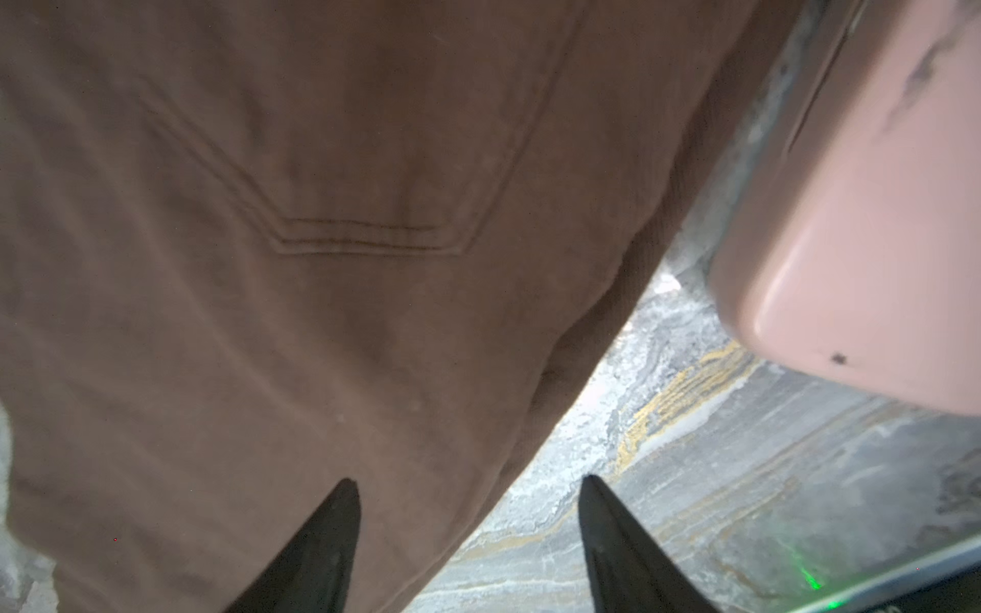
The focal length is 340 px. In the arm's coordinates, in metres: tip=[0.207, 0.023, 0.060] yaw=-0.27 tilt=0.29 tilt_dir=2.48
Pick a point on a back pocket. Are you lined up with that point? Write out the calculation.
Back pocket: pixel (355, 109)
Going straight down, the gripper lands at: (491, 401)
Offset right in the picture ≈ -0.035 m
Offset up in the picture ≈ 0.093 m
Picture right, in the arm's axes = (cos(yaw), sin(yaw)) = (cos(-0.27), sin(-0.27)) = (0.964, -0.267)
Picture up, in the arm's axes = (-sin(yaw), cos(yaw)) = (0.267, 0.964)
Move = offset right × picture right + offset up × picture up = -0.035 × (0.964, -0.267) + 0.093 × (0.267, 0.964) = (-0.009, 0.099) m
Target = tip + move = (0.207, 0.023) + (-0.009, 0.099) = (0.198, 0.122) m
Distance to move = √((-0.009)² + 0.099²) = 0.099 m
Lined up (within 0.02 m)? 0.099 ≥ 0.02, so no
